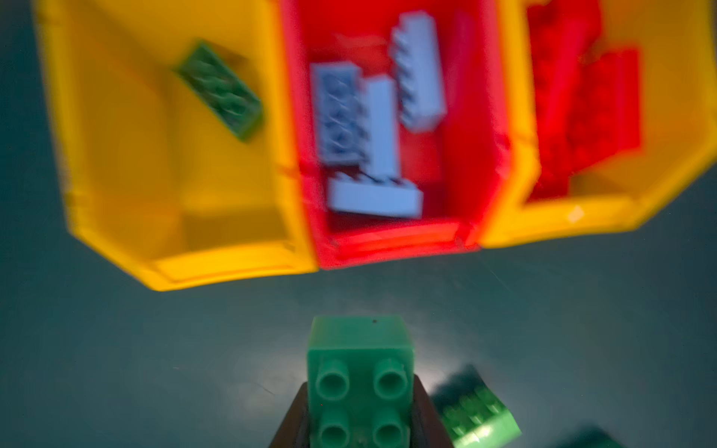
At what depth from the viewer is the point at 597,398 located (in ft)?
0.745

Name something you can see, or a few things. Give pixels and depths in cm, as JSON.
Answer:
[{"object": "green brick", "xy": [360, 372], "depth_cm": 7.3}, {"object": "blurred yellow bin", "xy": [116, 155], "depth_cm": 15.1}]

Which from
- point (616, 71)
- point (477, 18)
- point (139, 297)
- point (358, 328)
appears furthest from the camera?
point (139, 297)

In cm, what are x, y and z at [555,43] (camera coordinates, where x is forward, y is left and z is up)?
(17.9, -14.3, 12.9)

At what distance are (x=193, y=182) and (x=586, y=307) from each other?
35.9 cm

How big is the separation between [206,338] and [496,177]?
249mm

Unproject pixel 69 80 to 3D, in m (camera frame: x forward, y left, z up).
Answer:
(0.130, 0.149, 0.076)

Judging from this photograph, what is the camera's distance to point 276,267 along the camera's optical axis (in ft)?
0.581

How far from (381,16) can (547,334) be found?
0.282 metres

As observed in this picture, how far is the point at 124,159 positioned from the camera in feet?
0.513

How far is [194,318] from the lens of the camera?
0.216 metres

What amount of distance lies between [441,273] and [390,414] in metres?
0.160

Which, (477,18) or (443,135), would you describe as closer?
(477,18)

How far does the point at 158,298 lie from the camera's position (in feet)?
0.706

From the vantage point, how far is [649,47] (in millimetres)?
163

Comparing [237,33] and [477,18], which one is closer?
[477,18]

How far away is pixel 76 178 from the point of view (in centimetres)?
13.2

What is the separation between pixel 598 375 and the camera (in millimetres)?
227
